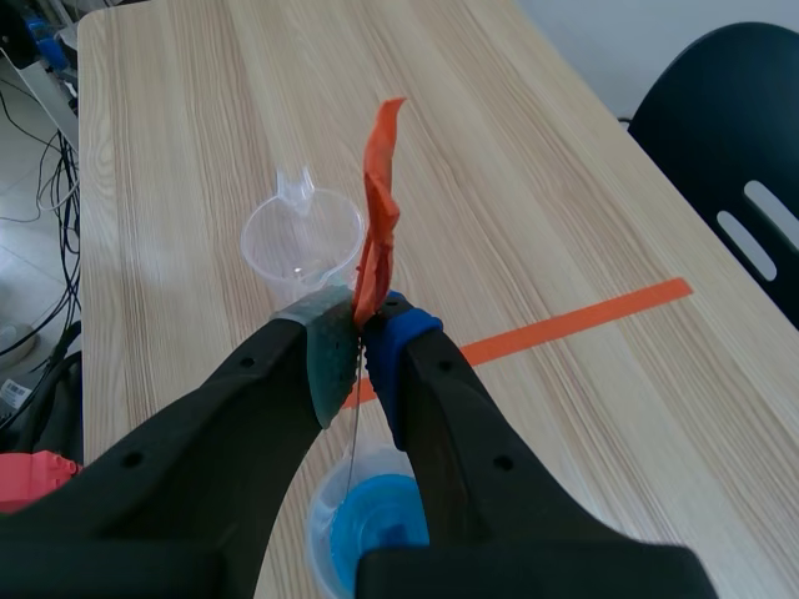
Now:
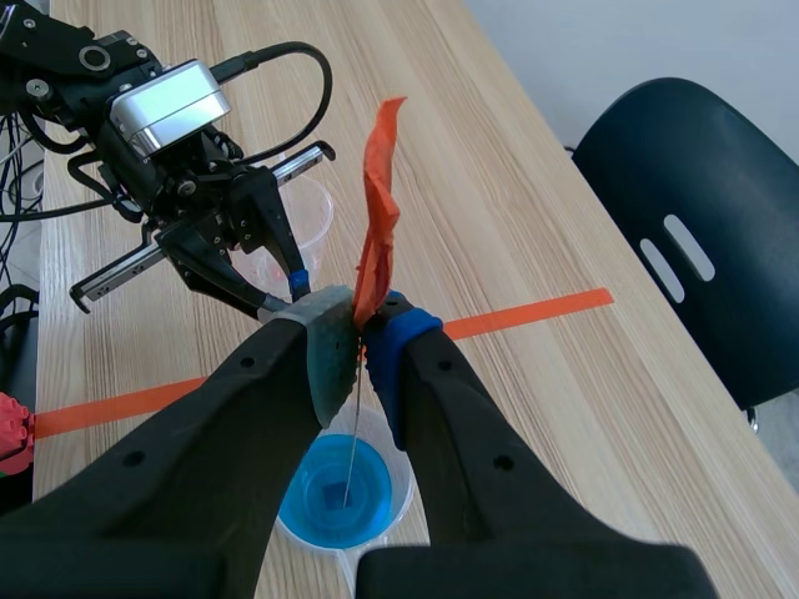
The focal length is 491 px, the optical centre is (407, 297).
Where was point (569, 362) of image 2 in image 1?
[646, 368]
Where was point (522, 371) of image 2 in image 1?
[591, 382]
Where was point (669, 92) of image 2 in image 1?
[740, 40]
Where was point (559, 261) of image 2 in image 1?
[624, 251]
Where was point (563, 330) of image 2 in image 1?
[635, 330]
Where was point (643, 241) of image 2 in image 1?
[721, 214]
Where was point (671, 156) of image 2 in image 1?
[747, 114]
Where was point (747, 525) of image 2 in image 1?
out of view
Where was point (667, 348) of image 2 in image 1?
[763, 342]
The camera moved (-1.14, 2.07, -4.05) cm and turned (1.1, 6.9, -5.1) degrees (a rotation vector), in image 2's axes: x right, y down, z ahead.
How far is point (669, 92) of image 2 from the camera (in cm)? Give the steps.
Match in image 1: (740, 40)
Lens distortion: small
Without the rotation = (740, 40) rotated by (-1.1, -6.9, 5.1) degrees = (676, 95)
Disparity in x = 676 - 669 = 7 px, too small to triangulate
Estimated depth: about 65.8 cm
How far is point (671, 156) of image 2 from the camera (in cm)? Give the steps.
Match in image 1: (747, 114)
Lens distortion: small
Without the rotation = (747, 114) rotated by (-1.1, -6.9, 5.1) degrees = (677, 163)
Disparity in y = 163 - 156 = 7 px, too small to triangulate
Estimated depth: about 65.3 cm
